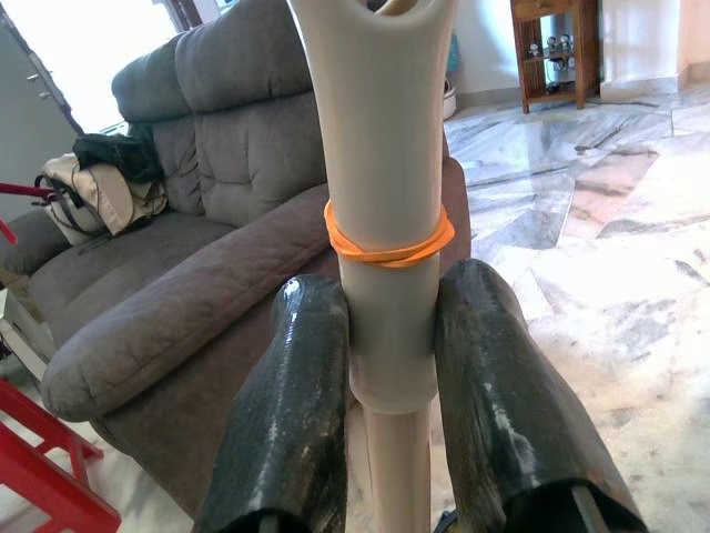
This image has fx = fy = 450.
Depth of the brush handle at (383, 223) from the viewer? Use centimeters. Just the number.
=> 7.8
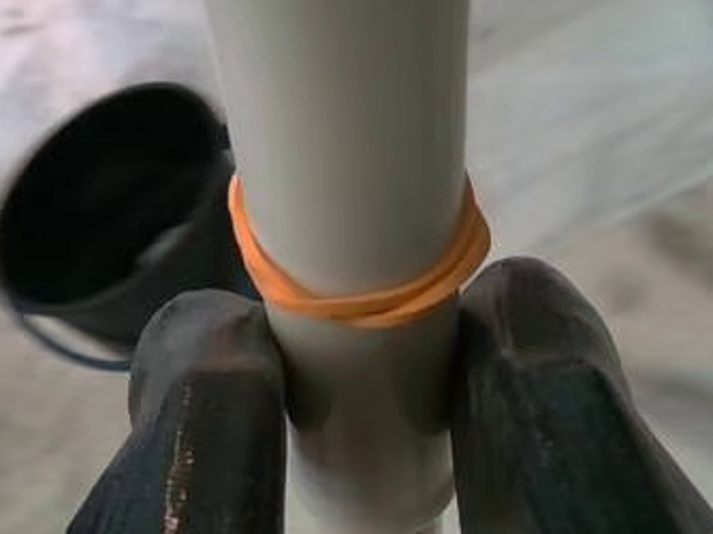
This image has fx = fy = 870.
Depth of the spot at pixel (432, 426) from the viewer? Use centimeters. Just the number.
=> 9.5
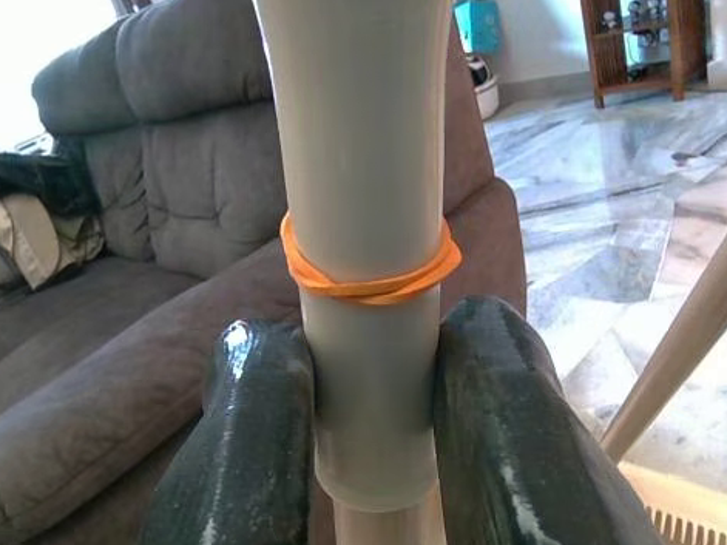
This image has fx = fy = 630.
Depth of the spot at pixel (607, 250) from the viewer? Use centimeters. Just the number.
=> 157.4
